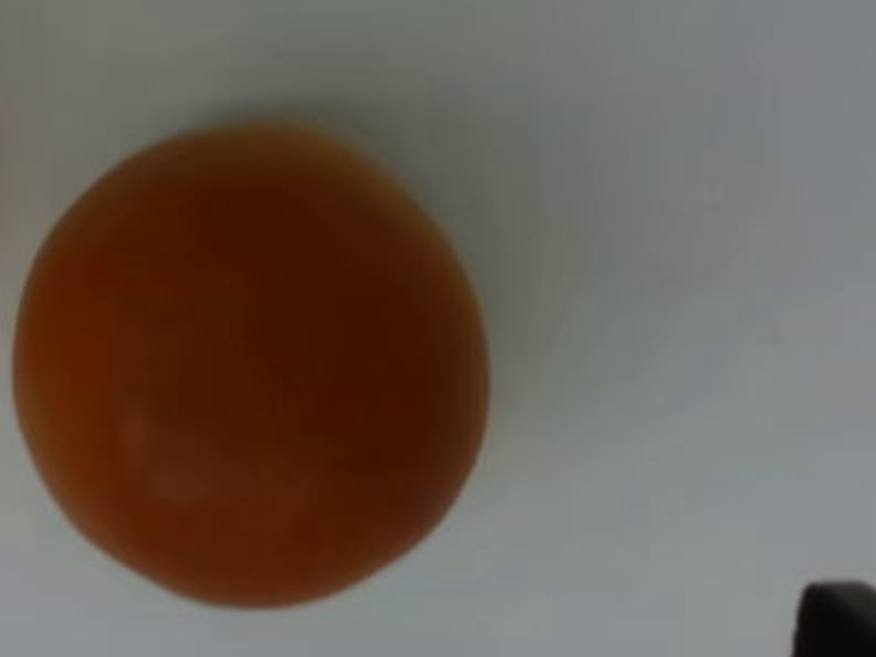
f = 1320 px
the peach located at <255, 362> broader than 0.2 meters no
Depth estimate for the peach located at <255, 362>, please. 16.3 centimeters
